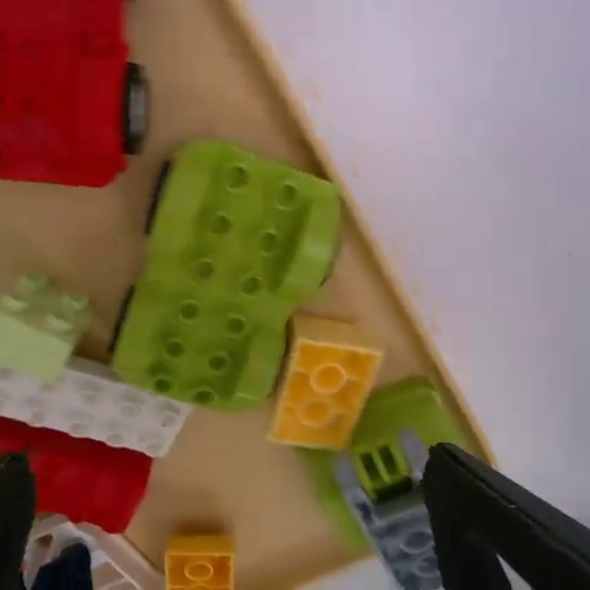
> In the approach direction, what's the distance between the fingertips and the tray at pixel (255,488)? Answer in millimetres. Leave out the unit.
99
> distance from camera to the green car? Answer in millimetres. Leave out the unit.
160
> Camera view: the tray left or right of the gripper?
right
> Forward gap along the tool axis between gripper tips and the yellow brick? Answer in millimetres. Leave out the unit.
77
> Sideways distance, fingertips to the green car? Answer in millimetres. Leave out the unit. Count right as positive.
-3
